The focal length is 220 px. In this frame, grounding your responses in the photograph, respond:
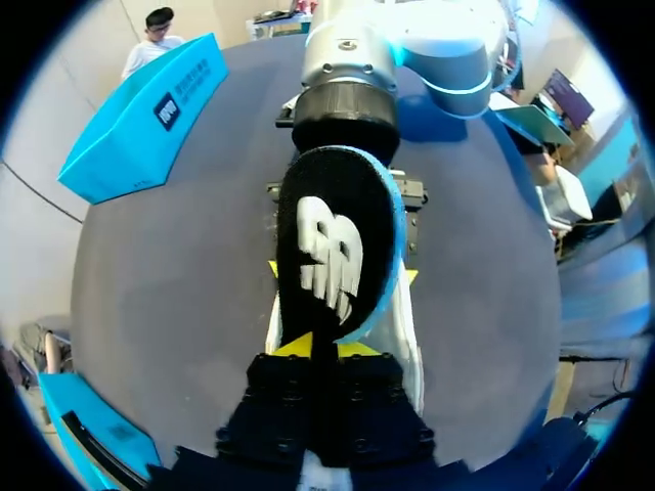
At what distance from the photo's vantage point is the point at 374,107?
0.098m

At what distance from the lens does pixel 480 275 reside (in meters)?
0.208

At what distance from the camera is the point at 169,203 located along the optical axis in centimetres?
25.2

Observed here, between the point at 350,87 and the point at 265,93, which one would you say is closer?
the point at 350,87

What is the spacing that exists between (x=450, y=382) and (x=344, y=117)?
259 mm

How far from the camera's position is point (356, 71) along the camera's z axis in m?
0.133

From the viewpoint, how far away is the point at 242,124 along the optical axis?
0.290 m

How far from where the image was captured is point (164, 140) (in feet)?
0.783

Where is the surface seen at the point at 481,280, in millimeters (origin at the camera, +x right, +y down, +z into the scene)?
(184, 36, 206)

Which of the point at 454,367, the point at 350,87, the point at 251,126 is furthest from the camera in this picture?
the point at 251,126

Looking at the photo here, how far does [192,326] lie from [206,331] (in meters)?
0.020

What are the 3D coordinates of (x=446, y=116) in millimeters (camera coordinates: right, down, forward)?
(218, -242, 290)

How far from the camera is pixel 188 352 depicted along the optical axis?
193mm

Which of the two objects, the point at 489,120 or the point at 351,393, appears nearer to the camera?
the point at 351,393

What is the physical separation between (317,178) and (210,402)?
0.256m

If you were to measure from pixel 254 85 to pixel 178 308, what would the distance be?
0.427 metres

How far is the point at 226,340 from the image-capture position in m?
0.198
